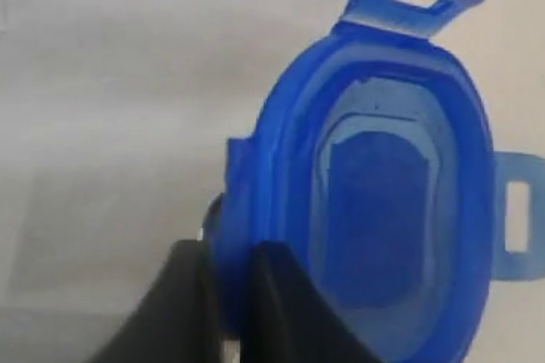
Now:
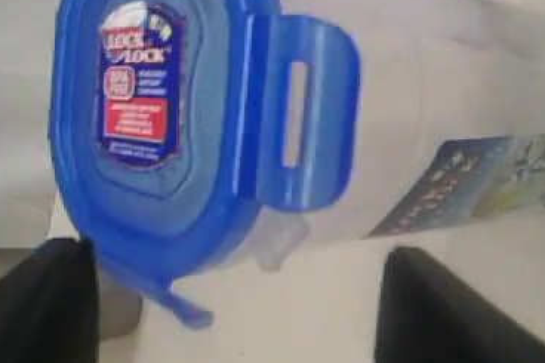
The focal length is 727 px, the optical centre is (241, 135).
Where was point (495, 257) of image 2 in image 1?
out of view
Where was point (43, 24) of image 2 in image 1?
out of view
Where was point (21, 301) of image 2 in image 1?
on the gripper
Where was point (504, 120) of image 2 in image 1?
out of view
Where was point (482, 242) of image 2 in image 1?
out of view
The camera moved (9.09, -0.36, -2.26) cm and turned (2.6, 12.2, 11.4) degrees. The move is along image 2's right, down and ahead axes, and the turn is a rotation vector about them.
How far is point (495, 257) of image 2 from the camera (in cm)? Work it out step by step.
In image 1: out of view, so can't triangulate
Depth ≈ 29.1 cm
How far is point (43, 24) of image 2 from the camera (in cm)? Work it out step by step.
In image 1: out of view, so can't triangulate
Depth ≈ 56.9 cm
